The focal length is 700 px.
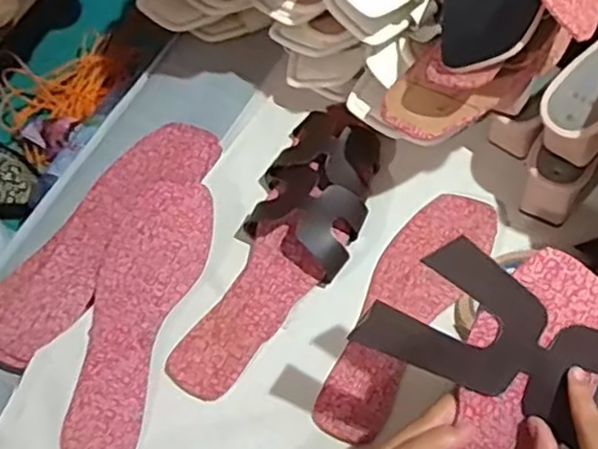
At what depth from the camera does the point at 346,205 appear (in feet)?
2.071

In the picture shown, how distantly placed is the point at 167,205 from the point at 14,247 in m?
0.163

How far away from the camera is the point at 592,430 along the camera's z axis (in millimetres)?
375

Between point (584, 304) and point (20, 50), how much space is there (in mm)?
858

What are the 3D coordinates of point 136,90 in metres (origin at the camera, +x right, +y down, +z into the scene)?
(-0.168, -0.141, 0.767)

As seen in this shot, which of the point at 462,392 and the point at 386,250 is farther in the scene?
the point at 386,250

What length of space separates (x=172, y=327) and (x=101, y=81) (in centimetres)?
42.5

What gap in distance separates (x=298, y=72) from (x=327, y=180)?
11.8cm

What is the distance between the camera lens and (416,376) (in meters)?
0.582

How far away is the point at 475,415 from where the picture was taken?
0.428 metres

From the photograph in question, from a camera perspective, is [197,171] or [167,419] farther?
[197,171]

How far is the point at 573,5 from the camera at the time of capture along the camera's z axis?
45.0 cm

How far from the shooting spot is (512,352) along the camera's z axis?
0.420 metres

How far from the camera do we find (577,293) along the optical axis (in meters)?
0.409

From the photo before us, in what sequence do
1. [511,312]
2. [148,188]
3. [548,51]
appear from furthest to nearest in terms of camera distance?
[148,188]
[548,51]
[511,312]

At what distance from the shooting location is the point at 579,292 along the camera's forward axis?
16.10 inches

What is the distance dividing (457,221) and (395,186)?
0.239 ft

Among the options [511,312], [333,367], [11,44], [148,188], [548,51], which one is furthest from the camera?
[11,44]

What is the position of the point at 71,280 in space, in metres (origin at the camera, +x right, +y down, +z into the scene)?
(-0.195, 0.049, 0.643)

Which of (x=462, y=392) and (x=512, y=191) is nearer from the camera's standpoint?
(x=462, y=392)

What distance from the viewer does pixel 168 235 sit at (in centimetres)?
64.3

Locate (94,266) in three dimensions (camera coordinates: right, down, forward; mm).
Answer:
(-177, 37, 643)

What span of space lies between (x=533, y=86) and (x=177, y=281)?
1.172 ft
